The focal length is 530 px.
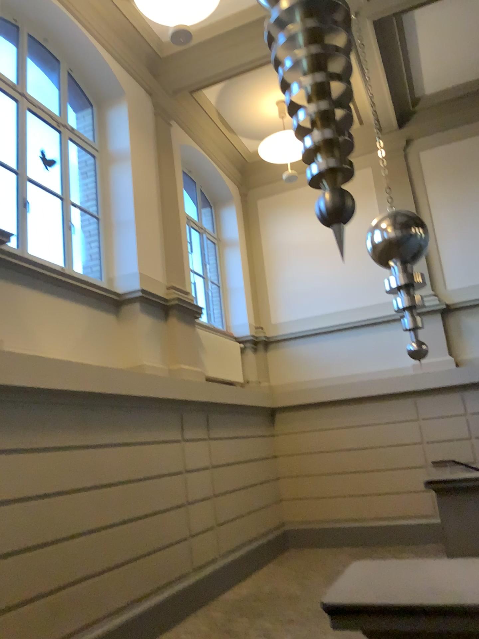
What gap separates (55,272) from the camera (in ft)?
15.1

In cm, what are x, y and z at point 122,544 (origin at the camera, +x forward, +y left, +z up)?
(418, 91, -182)

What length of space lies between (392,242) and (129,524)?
3.38 m

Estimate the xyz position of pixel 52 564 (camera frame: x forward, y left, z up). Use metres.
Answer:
(3.48, 1.22, -1.64)

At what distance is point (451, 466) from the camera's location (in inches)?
184

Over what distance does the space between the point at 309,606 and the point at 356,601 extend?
3.35 meters

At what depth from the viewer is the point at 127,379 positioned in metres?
4.52

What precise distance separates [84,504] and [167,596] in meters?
1.37

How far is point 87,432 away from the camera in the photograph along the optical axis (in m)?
4.04

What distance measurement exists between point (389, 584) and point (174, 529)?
12.2 ft

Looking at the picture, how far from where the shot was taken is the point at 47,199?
4.93 m

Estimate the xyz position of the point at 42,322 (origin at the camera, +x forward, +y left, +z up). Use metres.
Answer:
(4.43, 1.63, -0.08)

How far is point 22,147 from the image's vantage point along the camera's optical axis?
4.62m

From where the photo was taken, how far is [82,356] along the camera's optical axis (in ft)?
15.9

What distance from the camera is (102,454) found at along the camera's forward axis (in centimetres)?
416

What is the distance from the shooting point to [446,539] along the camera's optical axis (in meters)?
4.60
